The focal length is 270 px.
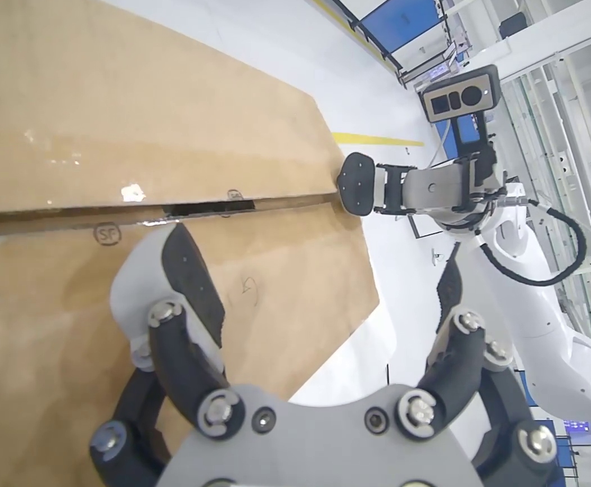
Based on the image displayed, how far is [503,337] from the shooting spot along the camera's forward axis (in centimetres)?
7.7

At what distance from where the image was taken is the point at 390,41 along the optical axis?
3.510 m

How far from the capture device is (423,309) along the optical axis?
2646mm

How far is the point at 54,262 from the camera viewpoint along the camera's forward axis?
9.8 centimetres

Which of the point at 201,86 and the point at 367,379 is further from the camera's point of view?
the point at 367,379

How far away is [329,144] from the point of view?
28.1 centimetres

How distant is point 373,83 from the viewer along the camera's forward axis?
3.117 metres

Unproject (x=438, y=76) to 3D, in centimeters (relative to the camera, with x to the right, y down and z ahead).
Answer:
(281.3, -332.8, 485.9)

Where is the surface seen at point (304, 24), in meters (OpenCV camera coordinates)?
(0.064, -1.840, 2.123)

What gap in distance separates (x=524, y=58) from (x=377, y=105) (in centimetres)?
372.5

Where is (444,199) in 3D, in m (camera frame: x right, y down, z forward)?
(0.132, -0.039, 0.226)

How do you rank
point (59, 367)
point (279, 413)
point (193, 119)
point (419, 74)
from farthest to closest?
point (419, 74), point (193, 119), point (59, 367), point (279, 413)

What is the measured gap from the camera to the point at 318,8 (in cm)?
241.3

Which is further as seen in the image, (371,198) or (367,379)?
(367,379)

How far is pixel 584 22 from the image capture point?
334.9 cm

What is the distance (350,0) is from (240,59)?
7.132ft

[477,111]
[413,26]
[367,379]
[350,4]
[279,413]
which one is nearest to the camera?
[279,413]

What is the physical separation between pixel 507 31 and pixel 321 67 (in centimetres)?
507.1

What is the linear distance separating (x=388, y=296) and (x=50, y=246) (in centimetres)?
225.1

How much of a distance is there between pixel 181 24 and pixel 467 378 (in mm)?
1647

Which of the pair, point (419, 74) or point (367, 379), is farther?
point (419, 74)

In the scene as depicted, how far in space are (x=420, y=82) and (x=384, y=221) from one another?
4.186 m

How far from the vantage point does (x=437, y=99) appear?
24.5cm
